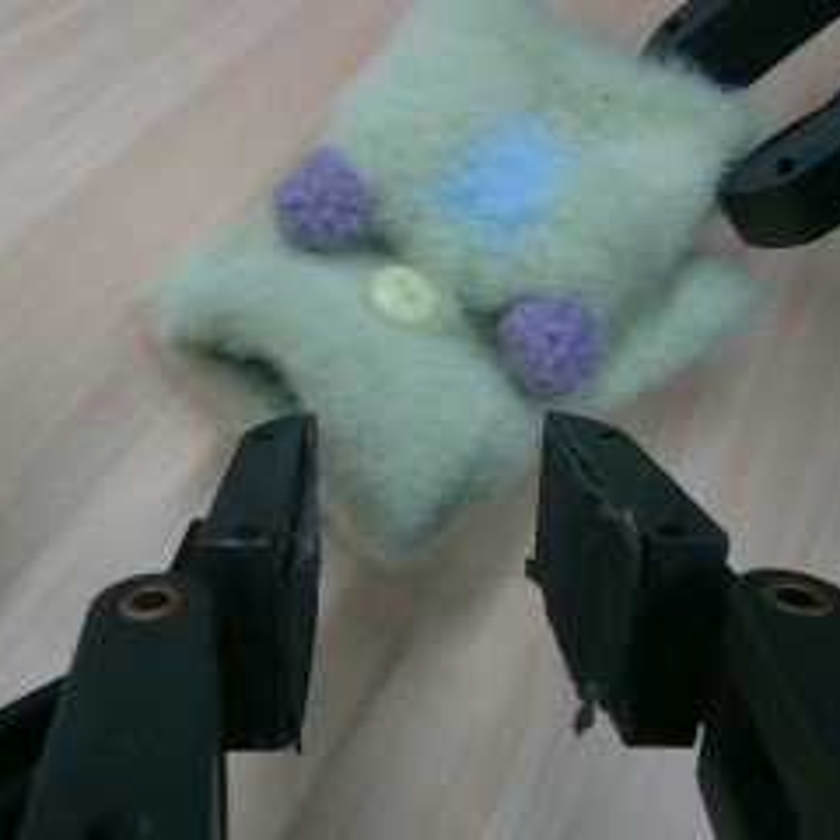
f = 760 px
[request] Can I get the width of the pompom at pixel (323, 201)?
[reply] 1.4 cm.
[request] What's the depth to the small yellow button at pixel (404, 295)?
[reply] 11.3 cm.
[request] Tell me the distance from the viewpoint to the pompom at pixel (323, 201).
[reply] 11.7 cm.
